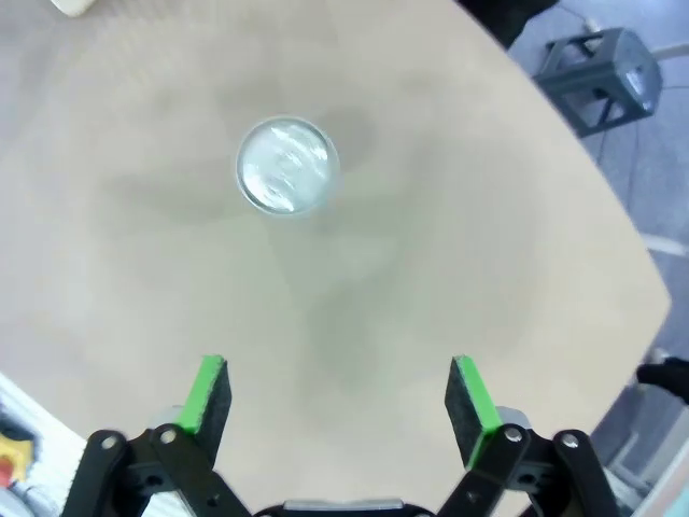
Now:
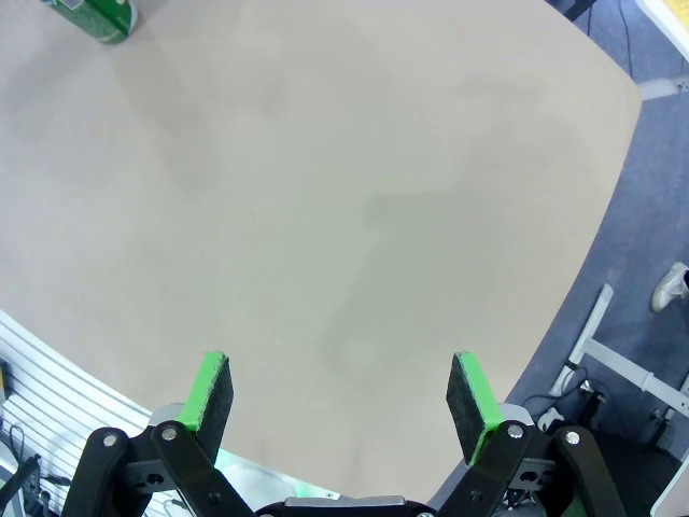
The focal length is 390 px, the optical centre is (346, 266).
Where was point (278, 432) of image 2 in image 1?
out of view
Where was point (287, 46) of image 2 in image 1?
[454, 268]
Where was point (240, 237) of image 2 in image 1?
[374, 427]
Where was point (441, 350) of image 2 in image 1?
hidden
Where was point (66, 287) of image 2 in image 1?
hidden
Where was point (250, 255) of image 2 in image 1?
[378, 440]
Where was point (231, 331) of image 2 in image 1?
[346, 489]
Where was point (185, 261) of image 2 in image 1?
[321, 441]
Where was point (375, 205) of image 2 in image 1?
hidden
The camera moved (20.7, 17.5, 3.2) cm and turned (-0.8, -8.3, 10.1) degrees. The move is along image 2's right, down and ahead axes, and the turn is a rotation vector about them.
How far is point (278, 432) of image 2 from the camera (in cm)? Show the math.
Same point in image 1: out of view, so can't triangulate
Depth ~ 37.7 cm
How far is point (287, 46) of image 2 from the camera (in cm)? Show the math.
Same point in image 1: (454, 268)
Lens distortion: too large to triangulate
Depth ~ 31.6 cm
